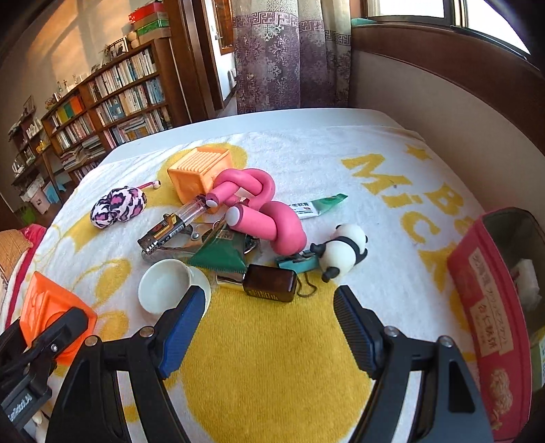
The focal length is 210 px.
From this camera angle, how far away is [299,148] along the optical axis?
1.006 ft

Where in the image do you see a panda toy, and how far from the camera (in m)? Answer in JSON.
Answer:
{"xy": [345, 251], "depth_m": 0.146}

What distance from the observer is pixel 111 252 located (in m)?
0.197

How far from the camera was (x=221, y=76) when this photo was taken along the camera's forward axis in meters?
2.434

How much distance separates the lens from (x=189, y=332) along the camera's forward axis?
8.3cm

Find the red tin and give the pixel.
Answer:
(486,328)

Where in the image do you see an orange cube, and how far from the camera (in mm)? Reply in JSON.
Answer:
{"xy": [198, 173], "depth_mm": 188}

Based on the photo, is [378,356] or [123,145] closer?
[378,356]

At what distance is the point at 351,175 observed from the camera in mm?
248

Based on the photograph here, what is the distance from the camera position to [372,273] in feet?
0.511

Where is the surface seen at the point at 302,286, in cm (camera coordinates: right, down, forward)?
(2.3, 4.9, 15.6)

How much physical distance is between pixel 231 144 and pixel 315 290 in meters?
0.281

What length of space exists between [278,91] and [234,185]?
569 millimetres

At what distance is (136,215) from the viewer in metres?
0.234

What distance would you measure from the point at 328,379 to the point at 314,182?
20.2cm

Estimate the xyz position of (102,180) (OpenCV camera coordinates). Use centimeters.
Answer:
(-35.7, -9.3, 33.5)

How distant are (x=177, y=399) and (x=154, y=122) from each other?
1.761 meters

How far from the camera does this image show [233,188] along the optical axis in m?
0.200

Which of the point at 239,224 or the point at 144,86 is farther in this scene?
the point at 144,86

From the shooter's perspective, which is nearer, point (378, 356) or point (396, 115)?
point (378, 356)

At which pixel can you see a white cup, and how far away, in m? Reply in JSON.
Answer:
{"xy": [165, 285], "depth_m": 0.164}

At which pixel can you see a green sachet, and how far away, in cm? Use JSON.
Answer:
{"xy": [221, 254], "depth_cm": 10.3}

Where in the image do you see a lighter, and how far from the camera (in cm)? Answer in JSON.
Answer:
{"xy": [176, 223], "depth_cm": 17.8}
